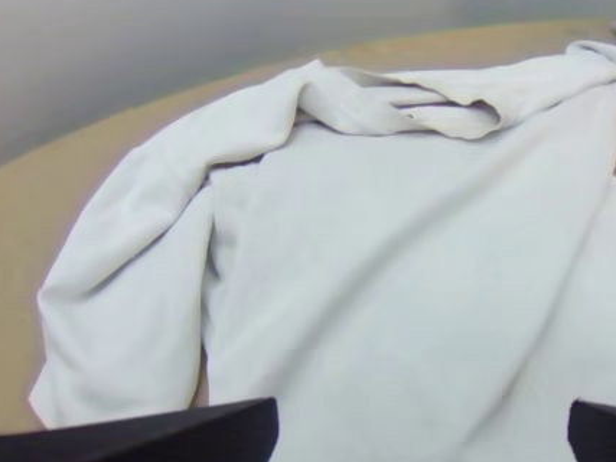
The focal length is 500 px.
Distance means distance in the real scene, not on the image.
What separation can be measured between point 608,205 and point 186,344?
0.33 metres

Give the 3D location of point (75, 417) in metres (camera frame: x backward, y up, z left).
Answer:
(-0.246, -0.098, 0.137)

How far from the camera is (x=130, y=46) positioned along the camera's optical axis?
22.34 inches

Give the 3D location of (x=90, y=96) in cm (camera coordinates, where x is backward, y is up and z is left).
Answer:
(-58.7, 17.6, 28.8)

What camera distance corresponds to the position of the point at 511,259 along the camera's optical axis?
311 mm

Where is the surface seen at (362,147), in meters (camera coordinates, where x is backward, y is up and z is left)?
(-0.389, 0.066, -0.042)

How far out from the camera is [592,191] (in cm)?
34.1

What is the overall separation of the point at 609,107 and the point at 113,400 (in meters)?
0.48

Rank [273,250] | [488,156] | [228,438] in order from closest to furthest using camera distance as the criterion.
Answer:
[228,438]
[273,250]
[488,156]

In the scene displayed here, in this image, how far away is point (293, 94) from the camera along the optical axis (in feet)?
1.33

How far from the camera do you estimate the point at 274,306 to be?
0.29 meters

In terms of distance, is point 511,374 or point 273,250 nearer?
point 511,374

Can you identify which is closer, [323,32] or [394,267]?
[394,267]

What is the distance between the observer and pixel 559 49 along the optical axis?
21.23 inches

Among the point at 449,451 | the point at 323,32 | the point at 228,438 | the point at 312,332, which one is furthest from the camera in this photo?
the point at 323,32

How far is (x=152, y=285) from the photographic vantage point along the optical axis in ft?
0.98

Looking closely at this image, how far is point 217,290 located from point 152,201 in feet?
0.28

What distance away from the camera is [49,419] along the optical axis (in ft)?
0.87

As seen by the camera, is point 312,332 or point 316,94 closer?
point 312,332

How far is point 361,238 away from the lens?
12.61 inches

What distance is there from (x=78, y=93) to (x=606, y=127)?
0.60 metres

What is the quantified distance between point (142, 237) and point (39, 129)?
38.3cm

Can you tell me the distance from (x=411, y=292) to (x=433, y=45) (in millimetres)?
357
